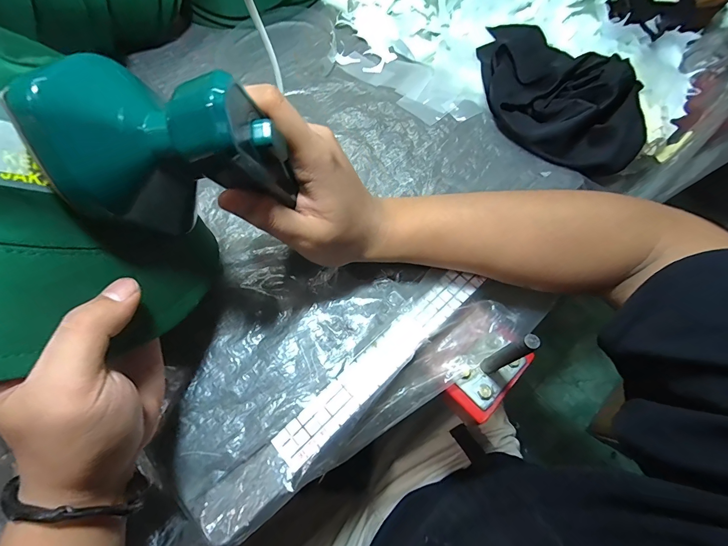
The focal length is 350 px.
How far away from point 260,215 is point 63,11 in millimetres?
349

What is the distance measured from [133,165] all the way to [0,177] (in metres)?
0.047

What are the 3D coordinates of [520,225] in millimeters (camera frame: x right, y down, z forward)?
(119, -36, 263)

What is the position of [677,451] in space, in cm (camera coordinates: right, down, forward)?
(19.4, 11.0, 21.4)

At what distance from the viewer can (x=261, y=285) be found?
299 millimetres

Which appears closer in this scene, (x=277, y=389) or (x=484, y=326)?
(x=277, y=389)

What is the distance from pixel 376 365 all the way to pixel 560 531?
0.171 metres

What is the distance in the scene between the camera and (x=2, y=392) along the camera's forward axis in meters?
0.141

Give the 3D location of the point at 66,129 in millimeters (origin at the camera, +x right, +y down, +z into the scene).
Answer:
(-122, -59, 142)

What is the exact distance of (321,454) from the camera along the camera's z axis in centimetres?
24.7

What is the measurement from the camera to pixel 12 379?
0.140m

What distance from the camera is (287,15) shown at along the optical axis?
462mm

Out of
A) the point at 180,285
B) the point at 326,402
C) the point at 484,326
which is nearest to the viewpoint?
the point at 180,285

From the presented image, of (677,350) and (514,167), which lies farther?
(514,167)

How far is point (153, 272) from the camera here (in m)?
0.199

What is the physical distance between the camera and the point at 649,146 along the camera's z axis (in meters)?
0.356

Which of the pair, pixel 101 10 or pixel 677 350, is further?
pixel 101 10

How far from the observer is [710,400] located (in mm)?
209

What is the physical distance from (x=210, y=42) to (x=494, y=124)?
36.5 centimetres

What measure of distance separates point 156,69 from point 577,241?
0.489 meters

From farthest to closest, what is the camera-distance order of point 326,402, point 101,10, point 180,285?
point 101,10 > point 326,402 > point 180,285

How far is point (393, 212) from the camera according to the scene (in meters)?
0.271

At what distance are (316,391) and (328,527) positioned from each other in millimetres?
362
